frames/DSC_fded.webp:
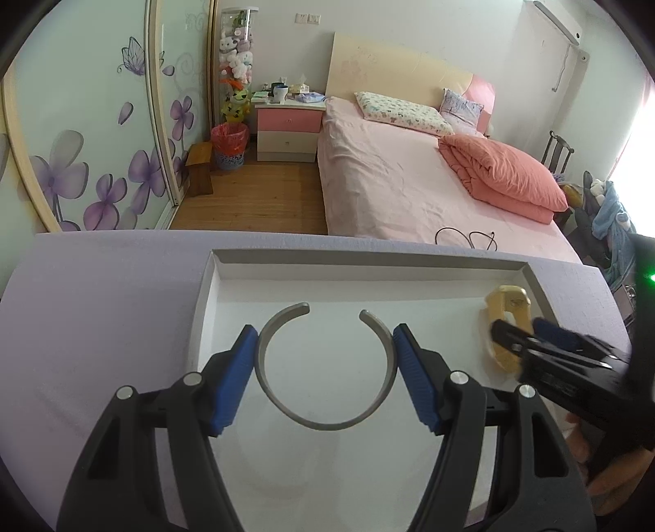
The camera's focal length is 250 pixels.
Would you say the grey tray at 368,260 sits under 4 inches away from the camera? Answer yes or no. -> no
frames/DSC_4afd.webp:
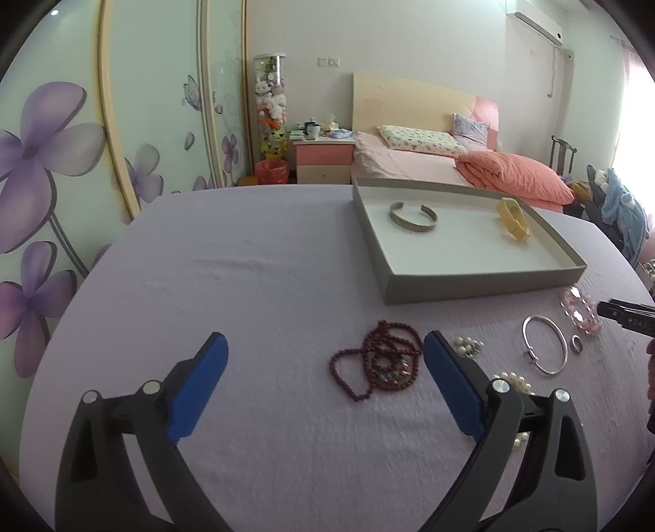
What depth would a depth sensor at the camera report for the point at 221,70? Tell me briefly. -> Estimated at 43.7 inches.
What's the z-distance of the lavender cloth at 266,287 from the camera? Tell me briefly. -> I'd say 9.1 inches.
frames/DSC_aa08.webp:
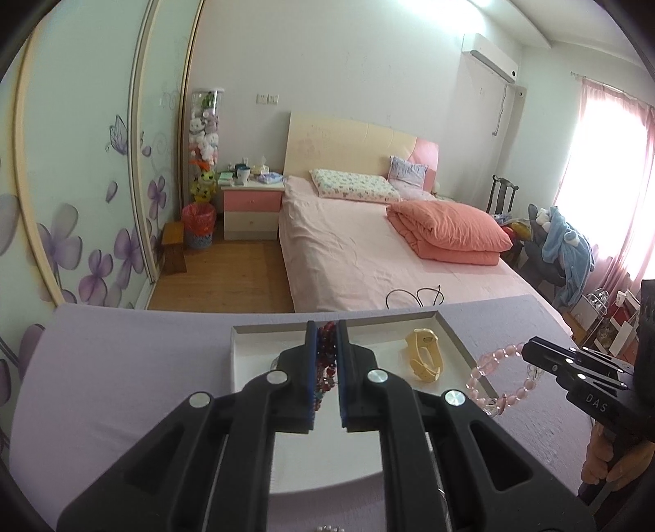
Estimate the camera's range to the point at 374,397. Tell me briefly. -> The point at 374,397 sits about 2.9 inches away.
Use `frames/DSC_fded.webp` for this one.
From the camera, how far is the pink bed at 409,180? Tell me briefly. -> Around 37.8 inches.
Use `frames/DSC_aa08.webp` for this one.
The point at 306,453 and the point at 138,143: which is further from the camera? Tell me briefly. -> The point at 138,143 is the more distant one.
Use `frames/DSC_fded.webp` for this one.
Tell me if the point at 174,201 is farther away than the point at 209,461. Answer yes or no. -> yes
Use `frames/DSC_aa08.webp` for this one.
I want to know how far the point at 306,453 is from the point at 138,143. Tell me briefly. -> approx 55.2 inches
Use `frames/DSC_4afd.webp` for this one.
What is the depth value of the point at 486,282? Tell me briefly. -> The depth is 8.0 inches.
